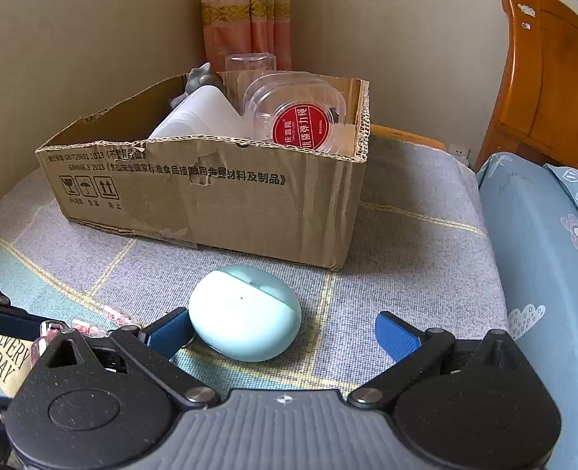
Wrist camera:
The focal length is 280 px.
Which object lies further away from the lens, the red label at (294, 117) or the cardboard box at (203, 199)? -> The red label.
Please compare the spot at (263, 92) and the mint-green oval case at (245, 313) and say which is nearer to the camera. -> The mint-green oval case at (245, 313).
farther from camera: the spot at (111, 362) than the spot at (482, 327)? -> Nope.
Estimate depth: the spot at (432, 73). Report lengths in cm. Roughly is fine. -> 76 centimeters.
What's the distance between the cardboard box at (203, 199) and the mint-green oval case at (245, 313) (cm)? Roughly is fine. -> 7 centimeters.
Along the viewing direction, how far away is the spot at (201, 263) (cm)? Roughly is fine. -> 18 centimeters.
